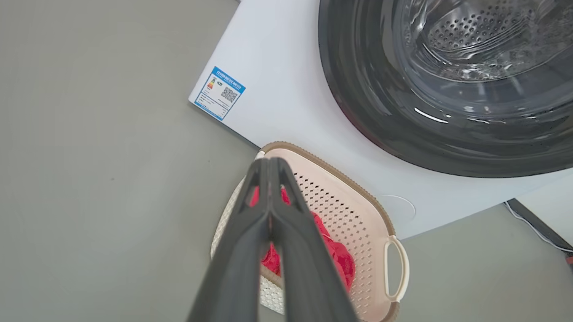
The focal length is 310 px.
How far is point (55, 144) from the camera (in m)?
0.46
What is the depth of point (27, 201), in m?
0.40
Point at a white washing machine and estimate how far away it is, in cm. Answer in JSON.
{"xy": [442, 50], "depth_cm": 46.6}
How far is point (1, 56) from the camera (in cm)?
47.1
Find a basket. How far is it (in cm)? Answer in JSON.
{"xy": [352, 214], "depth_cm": 58.6}
